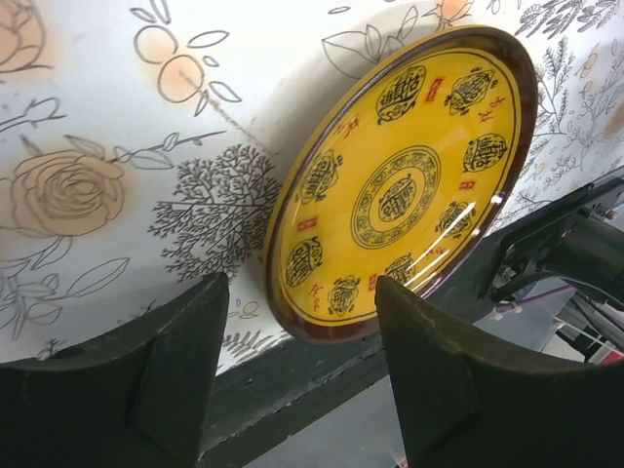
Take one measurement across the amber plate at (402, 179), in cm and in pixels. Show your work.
Real size ~ 14.1 cm
Edges: (283, 325), (516, 40)
Size in the image = sqrt((516 - 283)**2 + (325 - 40)**2) = 368 px
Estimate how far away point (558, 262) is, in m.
0.338
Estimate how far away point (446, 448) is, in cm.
7.9
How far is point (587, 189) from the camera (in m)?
0.348
